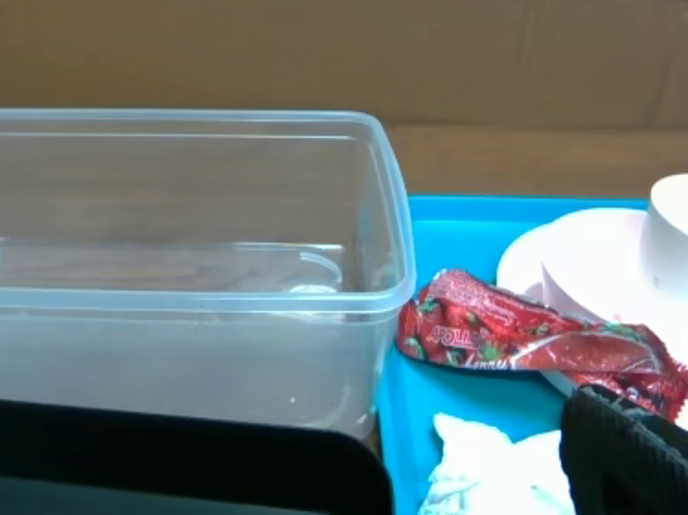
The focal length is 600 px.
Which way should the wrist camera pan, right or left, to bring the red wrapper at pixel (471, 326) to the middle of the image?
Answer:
Right.
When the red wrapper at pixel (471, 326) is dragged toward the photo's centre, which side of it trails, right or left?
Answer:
Right.
